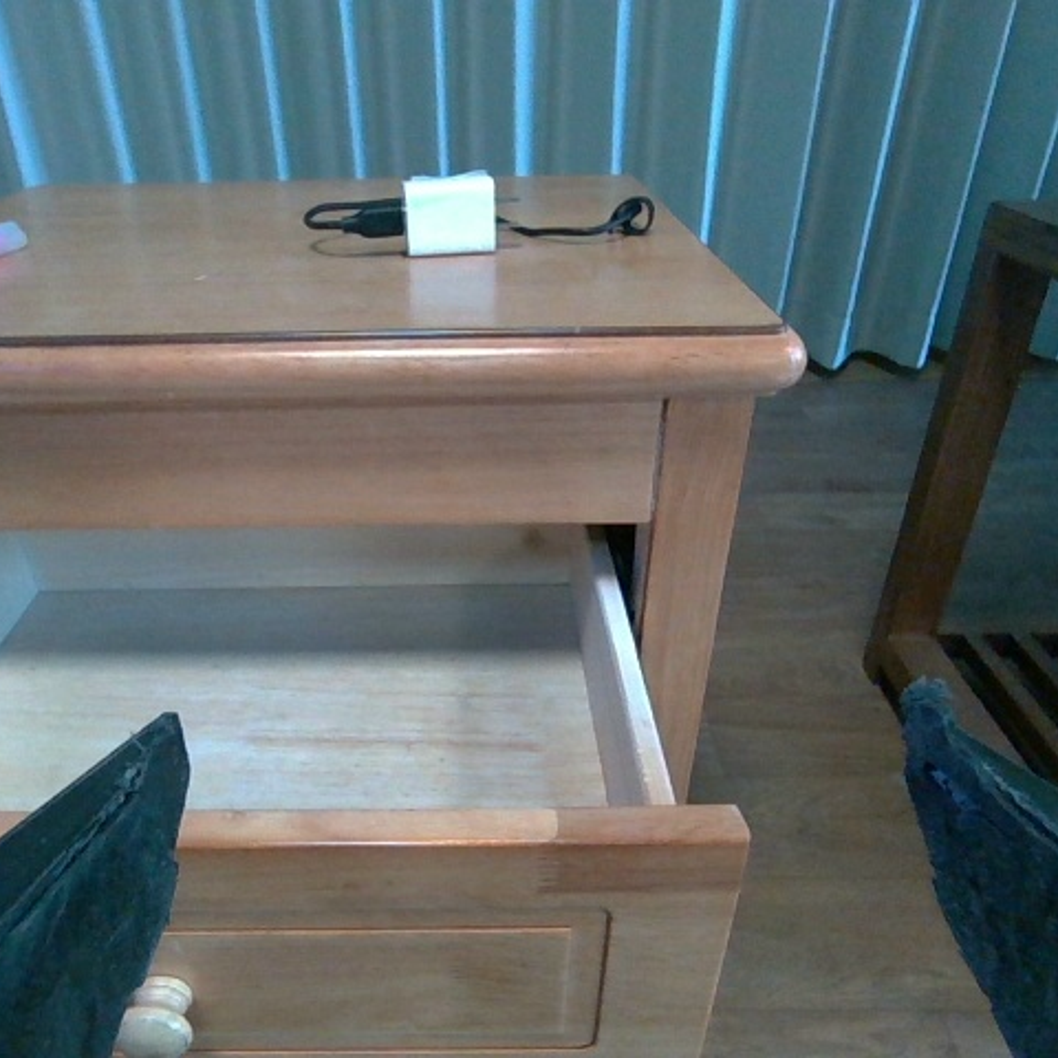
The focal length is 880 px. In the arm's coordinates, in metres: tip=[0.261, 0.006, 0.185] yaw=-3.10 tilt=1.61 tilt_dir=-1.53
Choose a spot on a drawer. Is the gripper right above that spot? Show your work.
Drawer: pixel (263, 834)
Going straight down, the gripper lands: below the picture
Gap right in the picture ≈ -0.069 m
Gap up in the picture ≈ 0.106 m
Picture right, in the arm's axes = (cos(yaw), sin(yaw)) = (cos(-3.10), sin(-3.10)) = (-0.999, -0.042)
Picture up, in the arm's axes = (-sin(yaw), cos(yaw)) = (0.042, -0.999)
Move = gap right · picture right + gap up · picture up = -0.069 · (-0.999, -0.042) + 0.106 · (0.042, -0.999) = (0.073, -0.103) m
Target = tip + move = (0.261, 0.006) + (0.073, -0.103) = (0.334, -0.097) m
Length of the move = √(0.073² + (-0.103)²) = 0.126 m
Lined up (within 0.02 m)? 0.126 ≥ 0.02, so no
